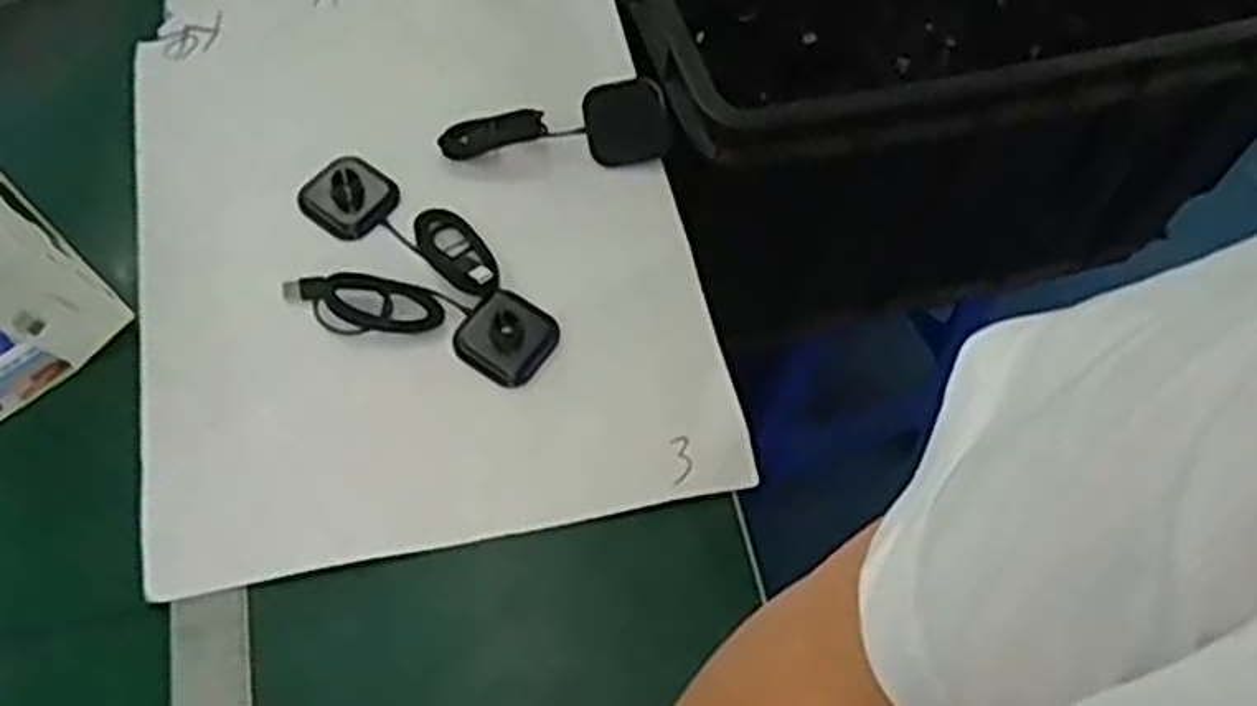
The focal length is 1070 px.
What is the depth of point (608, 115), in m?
0.762
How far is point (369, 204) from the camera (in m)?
0.731
